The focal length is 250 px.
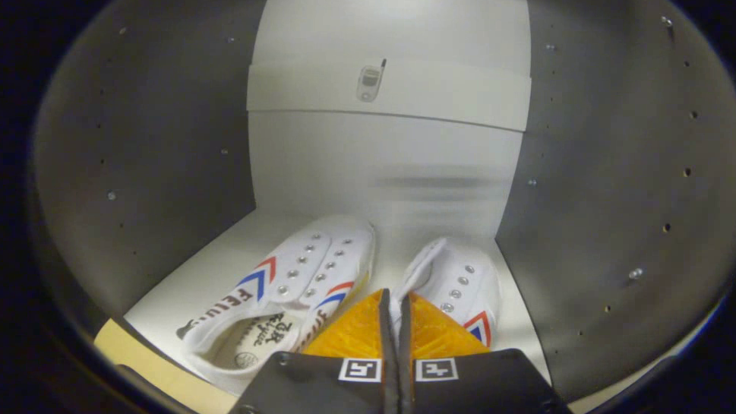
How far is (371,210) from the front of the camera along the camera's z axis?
0.286 m

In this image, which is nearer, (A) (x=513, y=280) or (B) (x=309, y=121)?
(A) (x=513, y=280)

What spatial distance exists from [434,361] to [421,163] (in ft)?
0.715

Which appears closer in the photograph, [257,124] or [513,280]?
[513,280]

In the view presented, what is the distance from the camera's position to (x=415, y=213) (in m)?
0.278

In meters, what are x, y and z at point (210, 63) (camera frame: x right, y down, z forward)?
(-0.181, -0.171, 0.184)

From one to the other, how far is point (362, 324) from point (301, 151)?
0.231m

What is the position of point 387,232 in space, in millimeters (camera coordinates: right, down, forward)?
(22, 34, 286)

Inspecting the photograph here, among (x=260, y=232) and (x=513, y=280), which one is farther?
(x=260, y=232)

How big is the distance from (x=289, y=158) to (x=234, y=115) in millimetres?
97

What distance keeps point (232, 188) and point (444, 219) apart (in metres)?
0.265

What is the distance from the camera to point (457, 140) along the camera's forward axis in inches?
9.07

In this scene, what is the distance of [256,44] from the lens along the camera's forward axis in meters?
0.229

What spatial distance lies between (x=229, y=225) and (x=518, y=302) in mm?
329

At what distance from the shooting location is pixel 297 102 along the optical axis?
9.95 inches

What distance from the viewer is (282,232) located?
11.13 inches

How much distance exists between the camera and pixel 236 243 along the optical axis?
25.3 centimetres

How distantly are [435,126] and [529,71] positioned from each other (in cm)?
12.8

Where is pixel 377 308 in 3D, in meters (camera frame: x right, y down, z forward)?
(0.003, 0.062, 0.124)

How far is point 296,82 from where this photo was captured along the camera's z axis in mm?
243

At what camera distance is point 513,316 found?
0.488 feet
